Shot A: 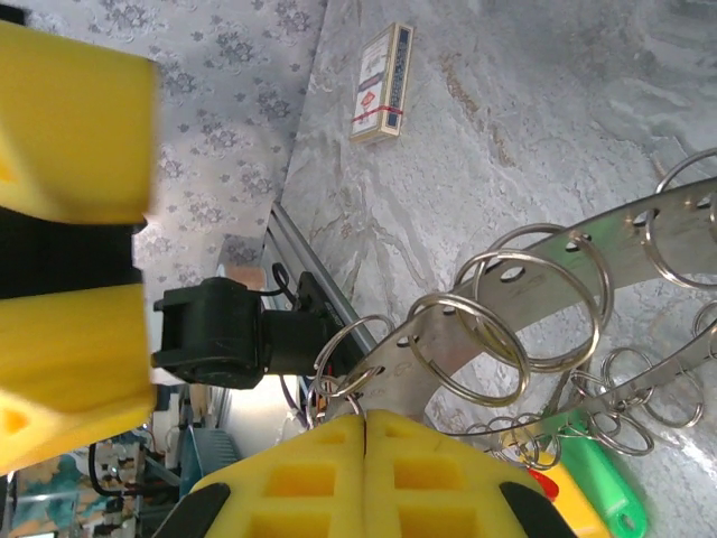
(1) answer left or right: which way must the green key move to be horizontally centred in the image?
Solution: Left
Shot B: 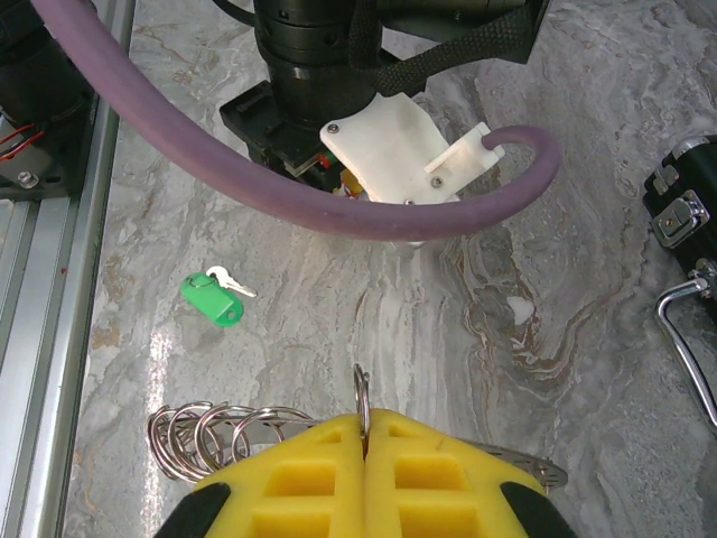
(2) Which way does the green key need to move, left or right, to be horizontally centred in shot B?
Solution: Right
